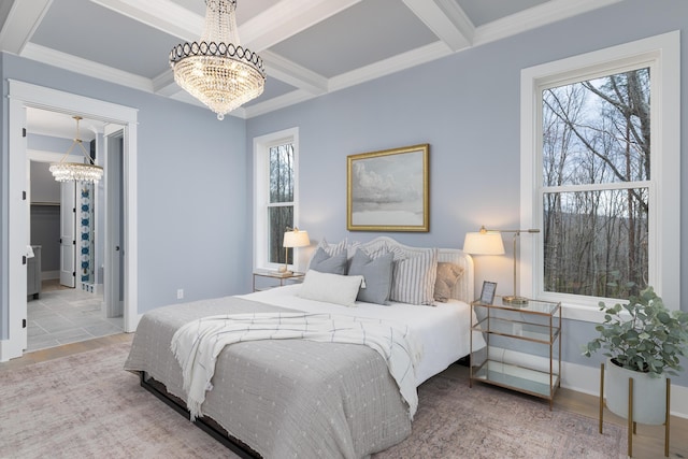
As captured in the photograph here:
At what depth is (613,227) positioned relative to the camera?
272cm

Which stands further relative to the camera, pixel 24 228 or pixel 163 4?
pixel 24 228

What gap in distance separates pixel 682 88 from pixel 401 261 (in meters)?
2.22

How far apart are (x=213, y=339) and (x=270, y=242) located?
10.5ft

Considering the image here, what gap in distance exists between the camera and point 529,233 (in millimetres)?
2924

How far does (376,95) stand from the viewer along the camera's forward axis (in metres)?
3.88

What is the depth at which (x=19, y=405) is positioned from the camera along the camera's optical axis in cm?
249

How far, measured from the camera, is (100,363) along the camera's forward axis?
128 inches

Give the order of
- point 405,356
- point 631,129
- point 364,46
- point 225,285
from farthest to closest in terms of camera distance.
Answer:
point 225,285 > point 364,46 > point 631,129 > point 405,356

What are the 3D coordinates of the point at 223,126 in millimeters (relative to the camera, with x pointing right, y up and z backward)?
(-1675, 1429, -5055)

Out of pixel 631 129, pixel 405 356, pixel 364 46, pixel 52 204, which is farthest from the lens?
pixel 52 204

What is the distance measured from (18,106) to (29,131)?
3675 mm

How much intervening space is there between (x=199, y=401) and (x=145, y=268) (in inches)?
108

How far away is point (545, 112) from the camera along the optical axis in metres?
3.02

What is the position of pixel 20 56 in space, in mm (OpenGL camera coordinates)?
(-2999, 1607, -3389)

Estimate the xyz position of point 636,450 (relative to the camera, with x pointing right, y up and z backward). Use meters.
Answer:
(1.62, -1.22, -2.02)

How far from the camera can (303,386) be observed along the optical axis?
1617 mm

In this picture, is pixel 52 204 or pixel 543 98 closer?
pixel 543 98

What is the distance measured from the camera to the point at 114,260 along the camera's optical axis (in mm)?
4812

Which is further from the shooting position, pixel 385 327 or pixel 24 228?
pixel 24 228

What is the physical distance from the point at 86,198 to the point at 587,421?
26.1ft

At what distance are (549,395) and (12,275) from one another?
4595mm

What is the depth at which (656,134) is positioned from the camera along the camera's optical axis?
250 cm
